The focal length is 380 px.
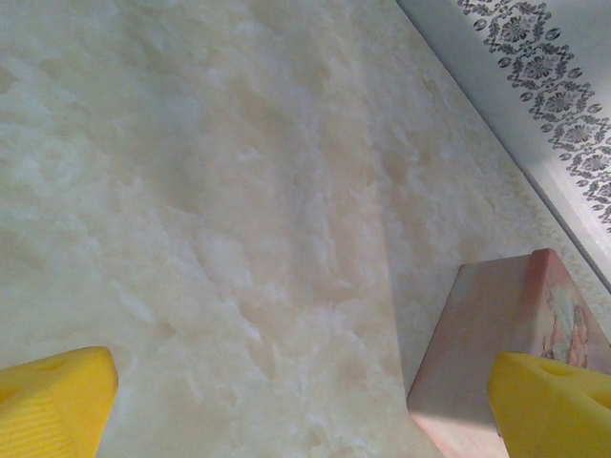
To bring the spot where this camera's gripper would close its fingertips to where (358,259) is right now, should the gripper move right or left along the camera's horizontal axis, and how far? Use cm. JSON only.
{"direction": "right", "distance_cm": 4.7}

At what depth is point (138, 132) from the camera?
8.52 inches

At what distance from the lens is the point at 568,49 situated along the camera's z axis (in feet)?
1.444

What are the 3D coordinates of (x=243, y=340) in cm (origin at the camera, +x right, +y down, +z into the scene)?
(-3.3, 6.5, 22.7)

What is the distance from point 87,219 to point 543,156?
0.609m

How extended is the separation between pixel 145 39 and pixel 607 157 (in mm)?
606

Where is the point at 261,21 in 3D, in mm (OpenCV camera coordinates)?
(-30, -166, 294)

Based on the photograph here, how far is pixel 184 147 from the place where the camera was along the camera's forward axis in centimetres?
23.2

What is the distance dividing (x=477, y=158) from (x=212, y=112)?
0.354m

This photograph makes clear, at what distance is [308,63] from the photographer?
1.038 feet

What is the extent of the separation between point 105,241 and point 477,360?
26.7 centimetres

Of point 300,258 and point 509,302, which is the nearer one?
point 300,258

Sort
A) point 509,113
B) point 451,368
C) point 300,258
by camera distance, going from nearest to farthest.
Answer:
point 300,258 → point 451,368 → point 509,113

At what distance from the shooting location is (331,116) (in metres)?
0.320

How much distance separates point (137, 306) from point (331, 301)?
135 millimetres

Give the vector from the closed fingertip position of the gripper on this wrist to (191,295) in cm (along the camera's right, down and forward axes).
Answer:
(-6.2, 0.2, 12.1)

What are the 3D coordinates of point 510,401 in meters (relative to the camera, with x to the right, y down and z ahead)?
(0.049, 0.039, 0.086)

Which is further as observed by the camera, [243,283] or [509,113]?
[509,113]

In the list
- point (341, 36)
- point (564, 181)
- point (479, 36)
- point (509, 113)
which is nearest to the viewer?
point (341, 36)

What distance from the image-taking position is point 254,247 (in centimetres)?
24.6

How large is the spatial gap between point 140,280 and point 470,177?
386mm

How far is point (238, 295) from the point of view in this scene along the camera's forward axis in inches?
9.11

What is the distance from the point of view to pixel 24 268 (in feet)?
0.559

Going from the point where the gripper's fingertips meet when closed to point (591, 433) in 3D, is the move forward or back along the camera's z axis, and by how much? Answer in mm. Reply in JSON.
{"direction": "back", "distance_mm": 30}

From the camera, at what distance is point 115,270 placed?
0.635 feet

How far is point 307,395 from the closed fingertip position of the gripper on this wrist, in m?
0.169

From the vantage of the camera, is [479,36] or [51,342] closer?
[51,342]
